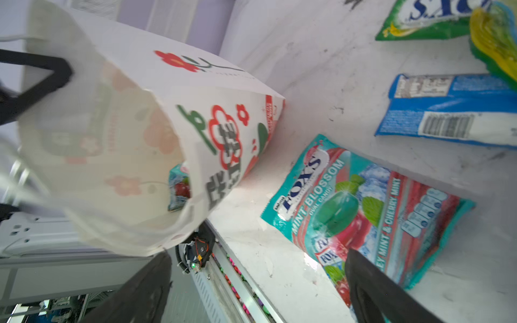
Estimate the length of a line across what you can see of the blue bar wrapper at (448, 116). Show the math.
Physical size ≈ 5.3 cm
Opposite edges: (446, 140), (452, 75)
Size in pixels = sqrt((452 - 446)^2 + (140 - 75)^2) = 65 px
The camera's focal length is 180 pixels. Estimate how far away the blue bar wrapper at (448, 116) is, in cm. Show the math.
Depth = focal length * physical size / size in pixels = 180 * 5.3 / 65 = 14.7 cm
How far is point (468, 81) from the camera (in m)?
0.15
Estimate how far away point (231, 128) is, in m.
0.16
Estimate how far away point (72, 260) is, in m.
0.59
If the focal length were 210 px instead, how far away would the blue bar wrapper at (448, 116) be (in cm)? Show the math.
Depth = focal length * physical size / size in pixels = 210 * 5.3 / 65 = 17.1 cm
